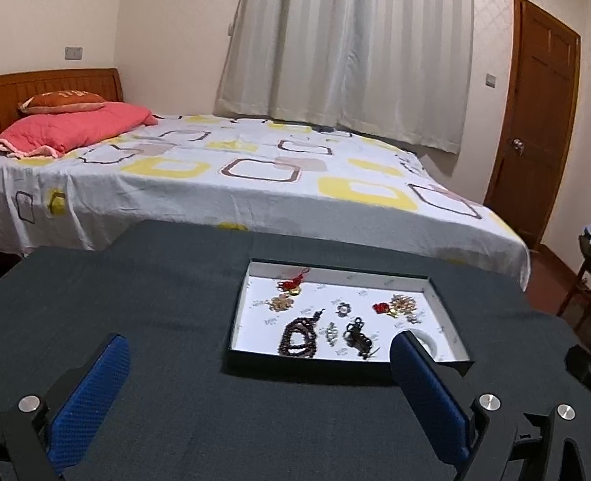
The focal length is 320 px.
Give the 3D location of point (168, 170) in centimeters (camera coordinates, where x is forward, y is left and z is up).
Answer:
(81.3, 34.7, 19.6)

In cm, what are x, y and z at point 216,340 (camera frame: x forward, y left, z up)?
(38.9, 10.2, -13.1)

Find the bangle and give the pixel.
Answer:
(428, 342)

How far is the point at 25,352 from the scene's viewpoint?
28.4 centimetres

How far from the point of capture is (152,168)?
824mm

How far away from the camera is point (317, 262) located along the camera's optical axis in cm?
64.0

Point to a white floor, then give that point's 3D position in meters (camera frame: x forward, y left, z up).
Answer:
[427,317], at (0.490, -0.225, -0.127)

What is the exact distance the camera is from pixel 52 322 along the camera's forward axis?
344 millimetres

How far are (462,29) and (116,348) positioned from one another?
2.42 meters

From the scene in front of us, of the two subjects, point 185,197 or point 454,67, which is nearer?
point 185,197

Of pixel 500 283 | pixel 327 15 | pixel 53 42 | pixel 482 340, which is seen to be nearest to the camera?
pixel 482 340

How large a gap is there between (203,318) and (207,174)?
50.6 cm

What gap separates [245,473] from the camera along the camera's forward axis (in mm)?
237

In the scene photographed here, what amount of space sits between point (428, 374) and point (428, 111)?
2.15 metres

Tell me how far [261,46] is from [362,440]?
2.08 meters

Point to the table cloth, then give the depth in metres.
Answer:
(209, 430), 0.273 metres

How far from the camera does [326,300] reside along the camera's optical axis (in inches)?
19.63

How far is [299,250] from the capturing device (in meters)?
0.67

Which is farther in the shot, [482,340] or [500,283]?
[500,283]

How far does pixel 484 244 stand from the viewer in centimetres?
73.5
